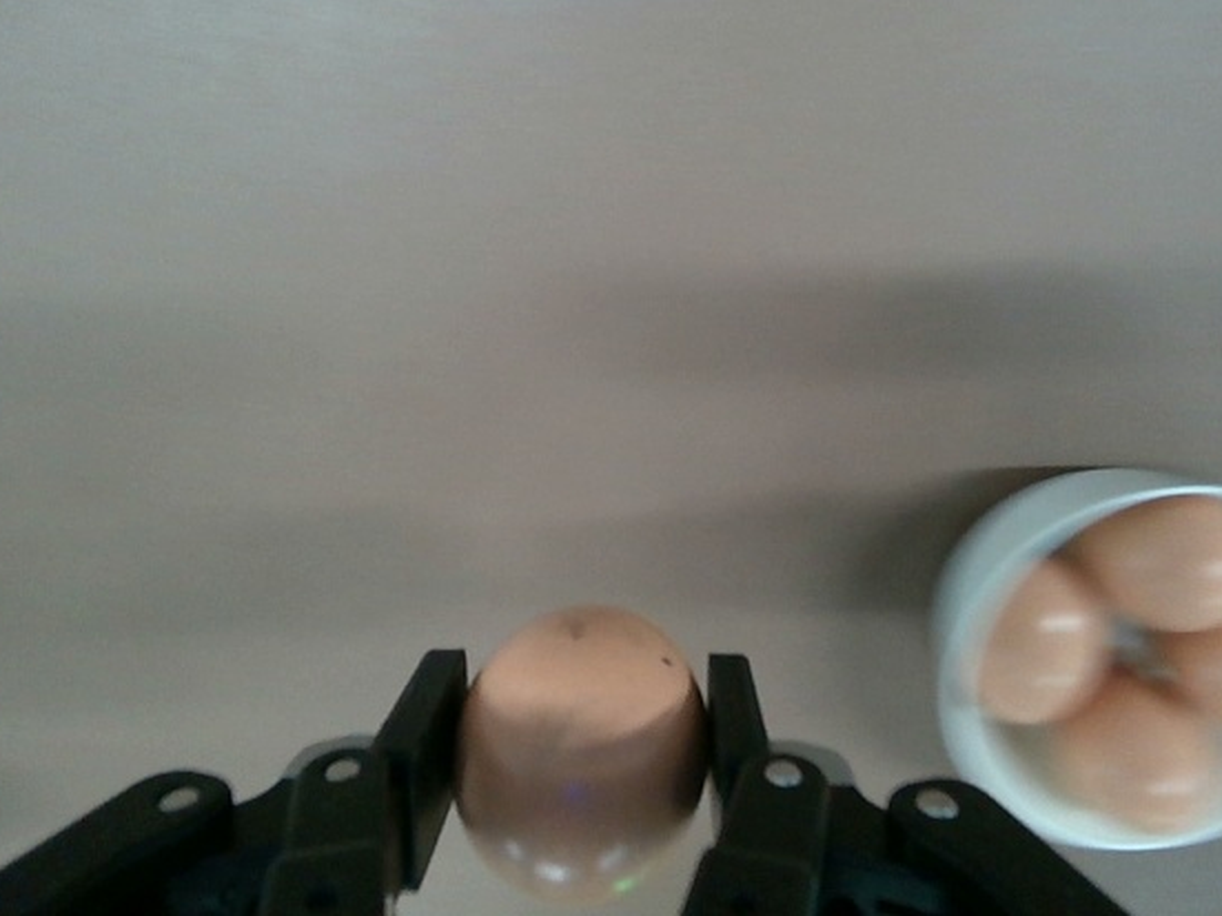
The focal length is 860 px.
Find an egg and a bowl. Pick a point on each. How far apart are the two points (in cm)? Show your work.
Egg: at (586, 724), depth ≈ 13.8 cm
Bowl: at (1141, 657), depth ≈ 25.7 cm
Gap in the image plane ≈ 16.2 cm
Depth gap = 25.7 - 13.8 = 11.9 cm
Distance = √(gap in the image plane² + depth gap²) = √(16.2² + 11.9²) = 20.1 cm
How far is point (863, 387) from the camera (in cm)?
26.6
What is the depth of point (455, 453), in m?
0.272
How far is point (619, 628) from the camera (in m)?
0.155
